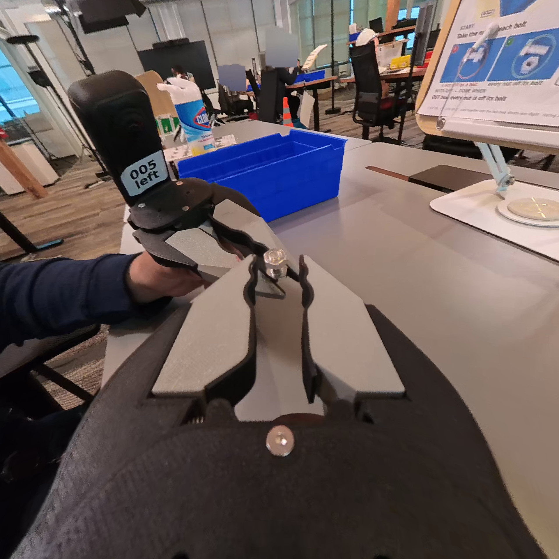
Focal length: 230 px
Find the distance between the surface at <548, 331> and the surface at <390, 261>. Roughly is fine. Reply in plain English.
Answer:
The actual distance between the surface at <548, 331> and the surface at <390, 261> is close to 16 cm.
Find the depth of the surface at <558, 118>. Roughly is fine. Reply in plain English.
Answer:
The surface at <558, 118> lies at roughly 22 cm from the camera.
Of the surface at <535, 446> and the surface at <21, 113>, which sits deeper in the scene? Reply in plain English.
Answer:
Depth comparison of the surface at <535, 446> and the surface at <21, 113>: the farther is the surface at <21, 113>.
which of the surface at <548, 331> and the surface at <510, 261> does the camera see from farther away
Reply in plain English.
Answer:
When the surface at <548, 331> and the surface at <510, 261> are compared by camera distance, the farther is the surface at <510, 261>.
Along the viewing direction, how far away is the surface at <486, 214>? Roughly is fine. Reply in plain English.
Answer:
The surface at <486, 214> is at a depth of 35 cm.
